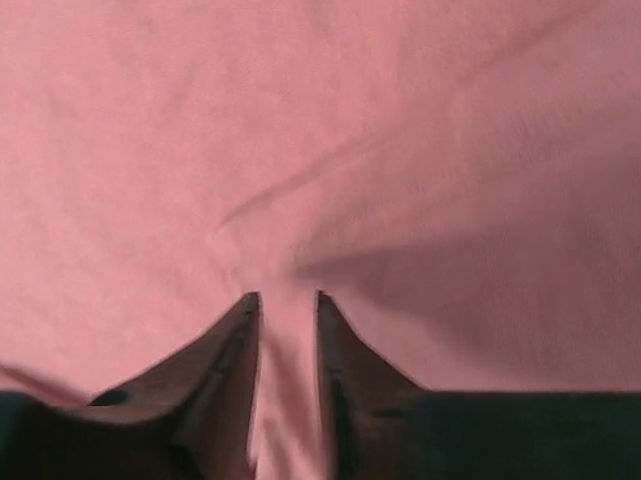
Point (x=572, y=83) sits 4.6 inches from the camera.
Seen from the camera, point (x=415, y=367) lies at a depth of 6.3 inches.
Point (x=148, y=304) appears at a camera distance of 8.2 inches.
